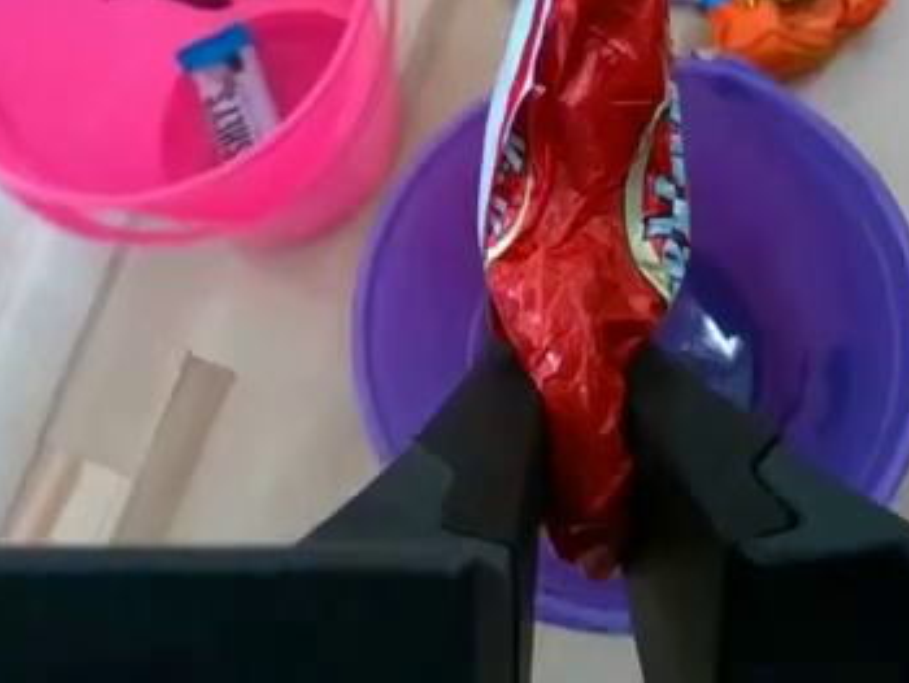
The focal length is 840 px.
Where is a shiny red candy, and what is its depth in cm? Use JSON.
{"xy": [580, 138], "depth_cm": 9.5}
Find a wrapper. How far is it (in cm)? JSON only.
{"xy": [580, 429], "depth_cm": 8.8}
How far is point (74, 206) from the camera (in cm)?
24.0
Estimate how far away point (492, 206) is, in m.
0.098
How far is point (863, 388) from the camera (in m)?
0.228
